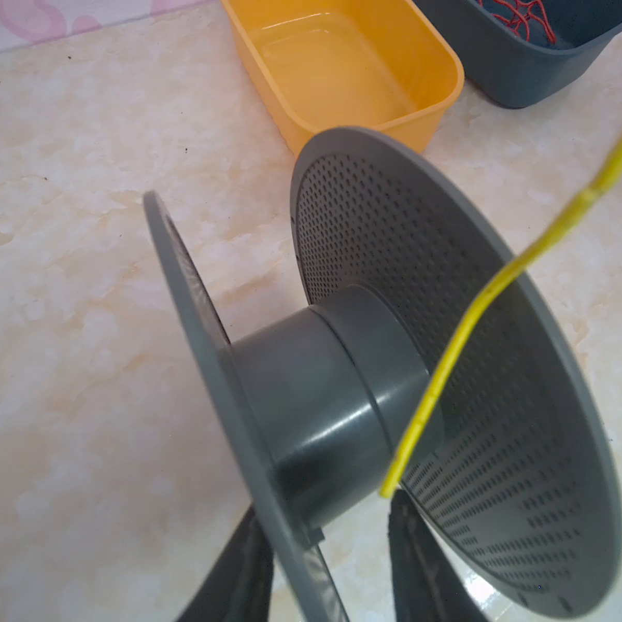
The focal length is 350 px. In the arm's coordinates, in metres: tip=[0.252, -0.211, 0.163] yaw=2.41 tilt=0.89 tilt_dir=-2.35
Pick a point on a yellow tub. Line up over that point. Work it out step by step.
Yellow tub: at (341, 61)
Where the gripper would land: (313, 491)
Offset right in the picture ~ 0.024 m
Offset up in the picture ~ 0.401 m
Picture right, in the arm's axes = (cos(yaw), sin(yaw)) = (cos(2.41), sin(2.41)) = (-0.744, 0.668)
Picture up, in the arm's axes = (-sin(yaw), cos(yaw)) = (-0.668, -0.744)
Move = offset right * picture right + offset up * picture up = 0.024 * (-0.744, 0.668) + 0.401 * (-0.668, -0.744) = (-0.286, -0.282) m
Target = tip + move = (0.252, -0.211) + (-0.286, -0.282) = (-0.034, -0.493) m
Length of the move = sqrt((-0.286)**2 + (-0.282)**2) = 0.402 m
Lined up before the move (within 0.02 m)? 0.402 >= 0.02, so no
